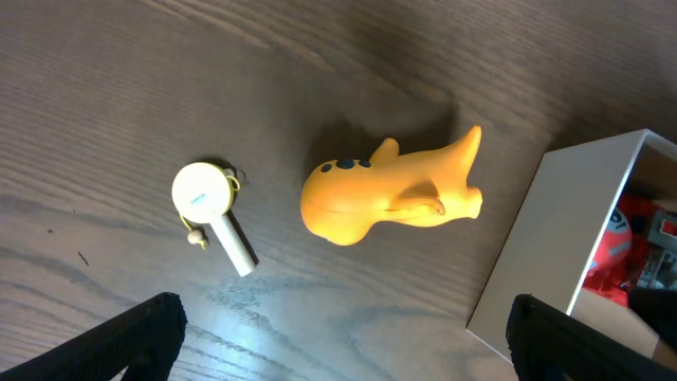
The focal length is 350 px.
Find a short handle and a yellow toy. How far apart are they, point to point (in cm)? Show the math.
Short handle: pixel (222, 225), depth ≈ 28.5 cm
Yellow toy: pixel (407, 189), depth ≈ 24.8 cm
Difference in the image plane ≈ 14.9 cm
Depth difference = 28.5 − 24.8 = 3.7 cm
Distance = √(difference in the image plane² + depth difference²) = √(14.9² + 3.7²) = 15.4 cm
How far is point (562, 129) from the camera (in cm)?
33.5
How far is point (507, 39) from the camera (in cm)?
33.5
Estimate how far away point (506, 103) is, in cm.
33.0
